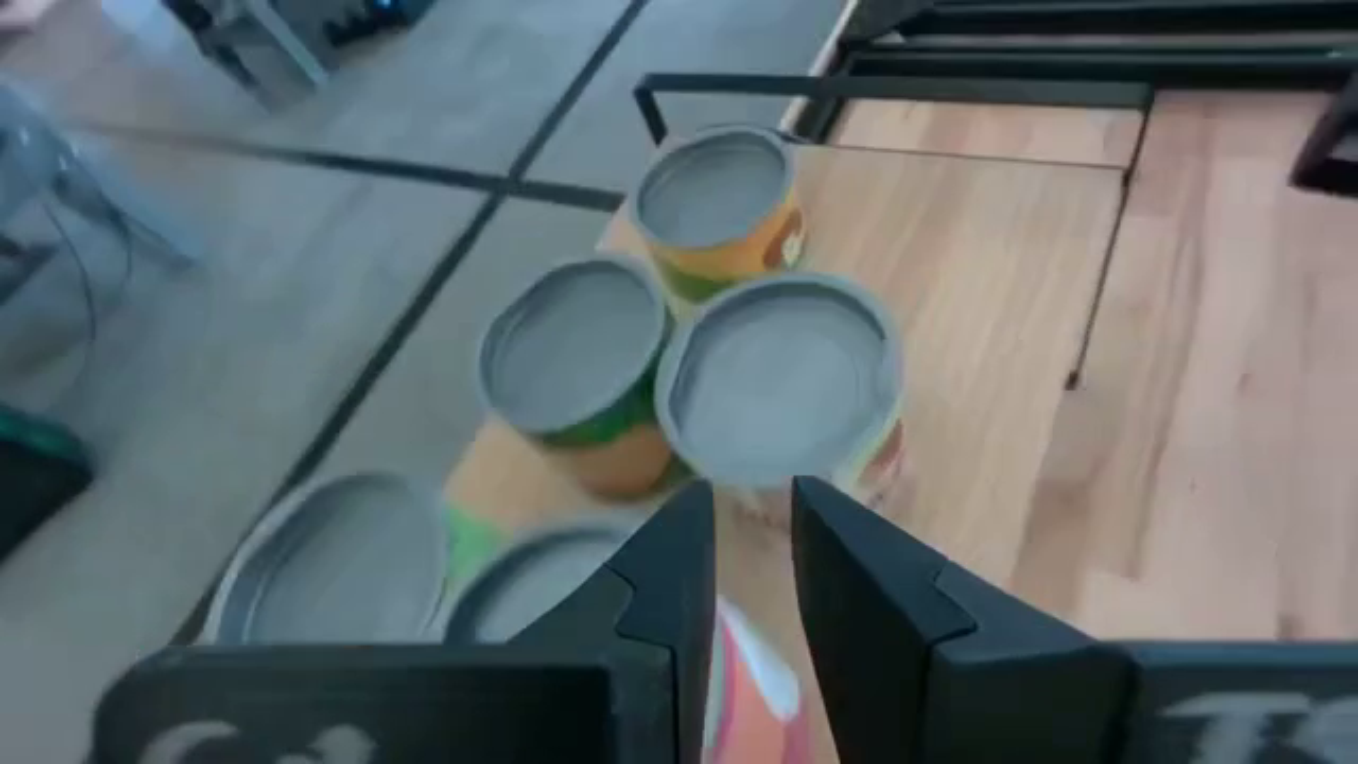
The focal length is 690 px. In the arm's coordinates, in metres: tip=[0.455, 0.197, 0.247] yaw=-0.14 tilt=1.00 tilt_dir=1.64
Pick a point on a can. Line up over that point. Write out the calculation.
Can: pixel (714, 209)
Going straight down, the gripper lands at: (881, 742)
Error right in the image ≈ -0.021 m
Error up in the image ≈ 0.154 m
Image right, in the arm's axes = (cos(yaw), sin(yaw)) = (cos(-0.14), sin(-0.14)) = (0.990, -0.140)
Image up, in the arm's axes = (-sin(yaw), cos(yaw)) = (0.140, 0.990)
Move = error right × image right + error up × image up = -0.021 × (0.990, -0.140) + 0.154 × (0.140, 0.990) = (0.001, 0.155) m
Target = tip + move = (0.455, 0.197) + (0.001, 0.155) = (0.456, 0.352) m
Distance to move = √(0.001² + 0.155²) = 0.155 m
Lined up before moving (within 0.02 m)? 0.155 ≥ 0.02, so no
